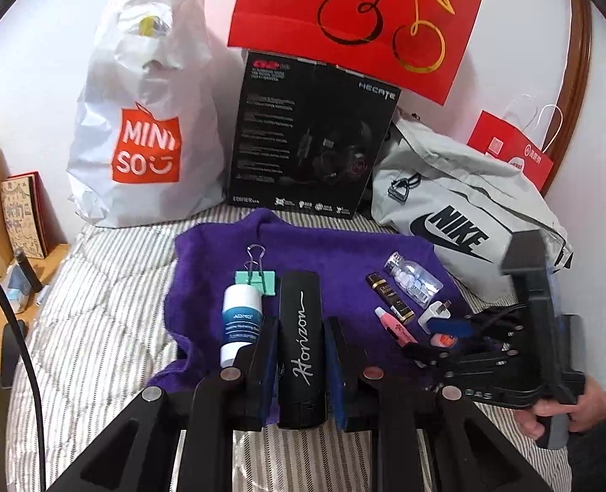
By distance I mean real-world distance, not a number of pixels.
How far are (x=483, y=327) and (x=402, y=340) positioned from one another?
0.294 feet

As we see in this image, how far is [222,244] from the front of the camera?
0.946 ft

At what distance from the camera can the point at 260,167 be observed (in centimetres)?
35.2

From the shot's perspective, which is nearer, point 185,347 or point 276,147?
point 185,347

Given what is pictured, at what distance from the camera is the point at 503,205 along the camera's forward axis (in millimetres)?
310

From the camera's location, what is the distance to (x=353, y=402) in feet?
0.22

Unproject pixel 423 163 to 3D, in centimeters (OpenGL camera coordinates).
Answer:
(18.2, 12.6, -35.0)

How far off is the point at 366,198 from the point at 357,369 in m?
0.40

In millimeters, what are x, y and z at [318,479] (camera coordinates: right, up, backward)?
(13, -184, -143)

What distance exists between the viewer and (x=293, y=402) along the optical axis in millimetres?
93

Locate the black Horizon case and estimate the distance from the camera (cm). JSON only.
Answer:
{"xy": [302, 337], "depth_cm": 11.0}

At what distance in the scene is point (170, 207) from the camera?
30.1cm

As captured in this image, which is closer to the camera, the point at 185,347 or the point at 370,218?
the point at 185,347

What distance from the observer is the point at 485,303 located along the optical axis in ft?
1.16

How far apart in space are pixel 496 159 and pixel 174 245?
1.558ft

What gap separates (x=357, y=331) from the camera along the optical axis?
0.858ft

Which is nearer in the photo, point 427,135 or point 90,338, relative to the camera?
point 90,338

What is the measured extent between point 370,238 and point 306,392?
0.907ft
